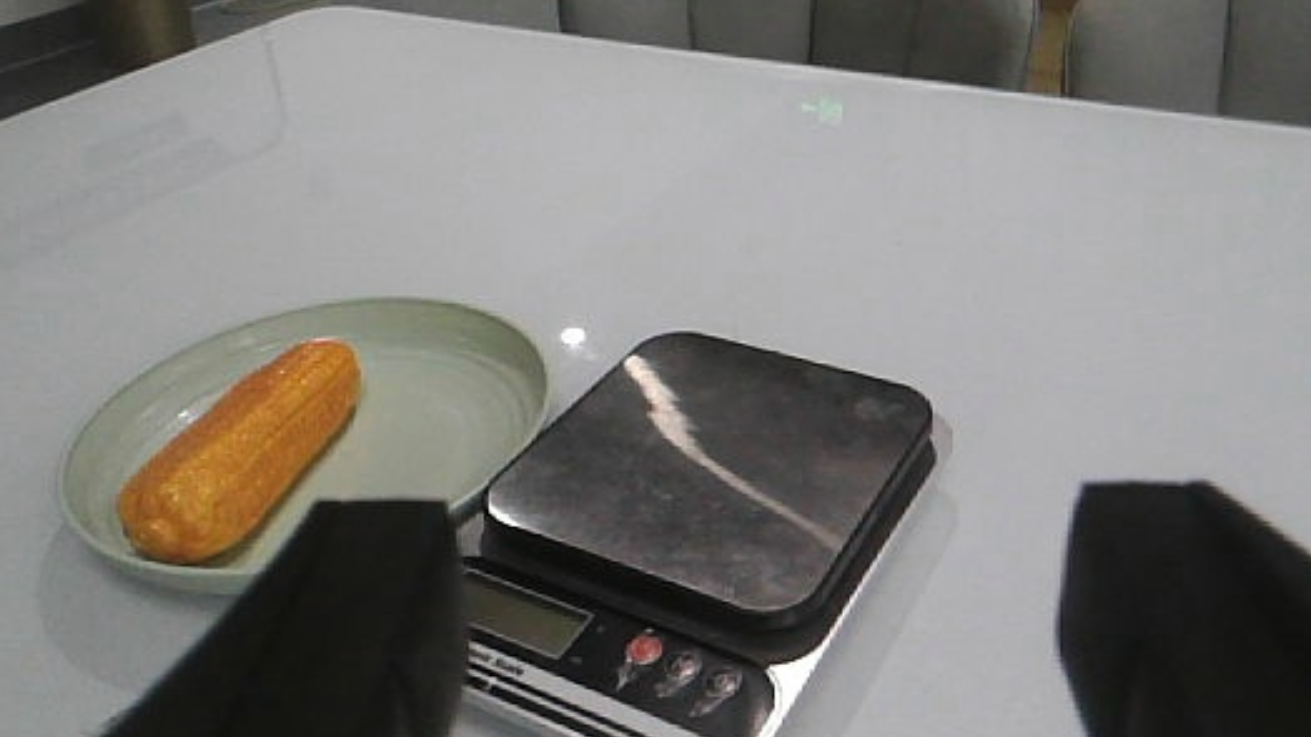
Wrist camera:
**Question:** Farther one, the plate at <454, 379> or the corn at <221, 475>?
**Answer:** the plate

